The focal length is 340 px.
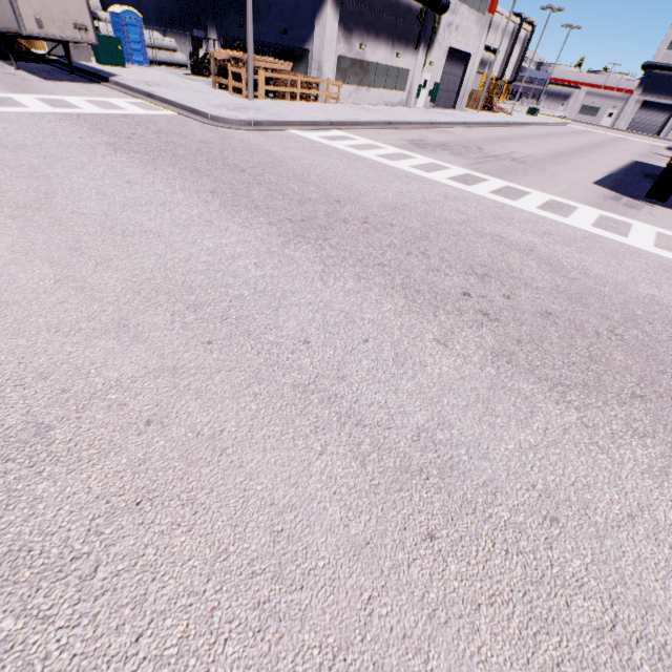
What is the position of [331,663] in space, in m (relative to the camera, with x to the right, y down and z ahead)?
(-0.02, 1.65, 1.70)

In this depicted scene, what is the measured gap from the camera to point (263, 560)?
2.00 metres

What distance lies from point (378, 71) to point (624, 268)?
25.5 m

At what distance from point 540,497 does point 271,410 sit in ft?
7.24

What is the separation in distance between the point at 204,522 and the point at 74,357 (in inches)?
77.9

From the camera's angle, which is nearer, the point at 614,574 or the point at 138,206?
the point at 614,574

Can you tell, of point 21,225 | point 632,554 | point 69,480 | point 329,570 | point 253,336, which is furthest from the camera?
point 21,225

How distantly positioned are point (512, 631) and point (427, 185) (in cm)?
982

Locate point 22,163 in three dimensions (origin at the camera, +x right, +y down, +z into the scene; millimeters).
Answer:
(-5972, -3291, 6402)

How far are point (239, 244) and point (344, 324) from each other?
2.34m

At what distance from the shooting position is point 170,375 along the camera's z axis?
2967mm

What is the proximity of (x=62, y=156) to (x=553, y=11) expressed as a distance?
174 ft

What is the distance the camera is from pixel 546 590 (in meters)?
2.08

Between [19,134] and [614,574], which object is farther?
[19,134]

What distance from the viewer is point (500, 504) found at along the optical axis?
2.47 m

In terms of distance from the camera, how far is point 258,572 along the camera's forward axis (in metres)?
1.94

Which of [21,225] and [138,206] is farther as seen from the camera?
[138,206]

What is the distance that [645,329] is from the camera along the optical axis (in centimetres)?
485

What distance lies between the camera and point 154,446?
244cm

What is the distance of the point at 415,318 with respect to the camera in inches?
166

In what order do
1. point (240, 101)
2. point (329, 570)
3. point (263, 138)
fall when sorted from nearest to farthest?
point (329, 570), point (263, 138), point (240, 101)

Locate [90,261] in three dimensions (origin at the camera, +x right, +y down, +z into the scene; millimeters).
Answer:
(-3033, -916, 4156)

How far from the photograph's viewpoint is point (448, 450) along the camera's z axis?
2.77m
